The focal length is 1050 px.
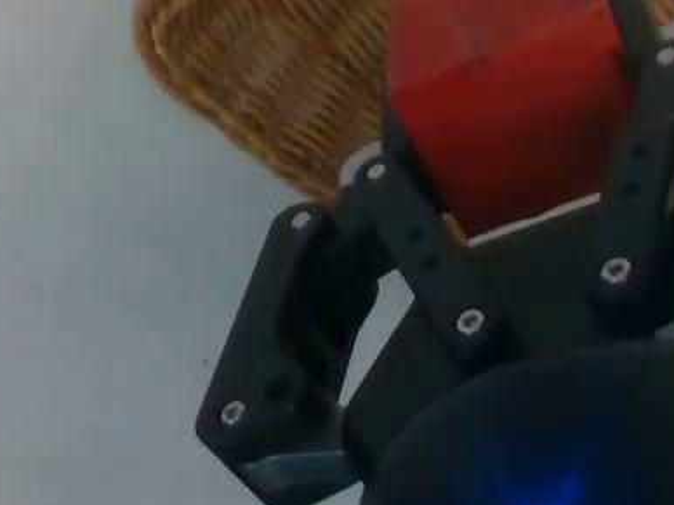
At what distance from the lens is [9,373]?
0.605 metres

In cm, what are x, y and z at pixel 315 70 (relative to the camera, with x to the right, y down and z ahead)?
(-0.9, -7.4, 42.8)

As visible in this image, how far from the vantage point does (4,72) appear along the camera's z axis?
0.461 metres

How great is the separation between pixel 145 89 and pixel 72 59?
1.26 inches

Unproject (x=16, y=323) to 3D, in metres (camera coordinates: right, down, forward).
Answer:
(-0.169, 0.037, 0.575)

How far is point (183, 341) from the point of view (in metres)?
0.580

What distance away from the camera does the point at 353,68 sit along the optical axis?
434 mm

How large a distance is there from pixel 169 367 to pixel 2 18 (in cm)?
22.6

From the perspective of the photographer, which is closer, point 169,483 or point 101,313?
point 101,313

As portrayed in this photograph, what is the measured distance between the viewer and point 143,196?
1.667 ft

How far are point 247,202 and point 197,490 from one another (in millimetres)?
248

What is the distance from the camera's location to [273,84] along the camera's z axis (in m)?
0.416

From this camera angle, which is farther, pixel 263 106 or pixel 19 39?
pixel 19 39

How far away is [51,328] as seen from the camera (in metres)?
0.578

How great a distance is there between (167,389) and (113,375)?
0.101 ft

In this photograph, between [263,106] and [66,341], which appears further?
[66,341]

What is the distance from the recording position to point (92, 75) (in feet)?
1.511

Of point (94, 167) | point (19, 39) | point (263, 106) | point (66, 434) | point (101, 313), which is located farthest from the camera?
point (66, 434)

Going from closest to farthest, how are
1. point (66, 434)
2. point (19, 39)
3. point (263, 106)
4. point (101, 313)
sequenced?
1. point (263, 106)
2. point (19, 39)
3. point (101, 313)
4. point (66, 434)

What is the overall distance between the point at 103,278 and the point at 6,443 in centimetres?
16.2

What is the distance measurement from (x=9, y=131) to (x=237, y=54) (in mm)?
134

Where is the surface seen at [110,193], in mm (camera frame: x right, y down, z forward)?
(-107, -28, 508)

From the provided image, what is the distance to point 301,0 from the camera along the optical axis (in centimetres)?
41.4
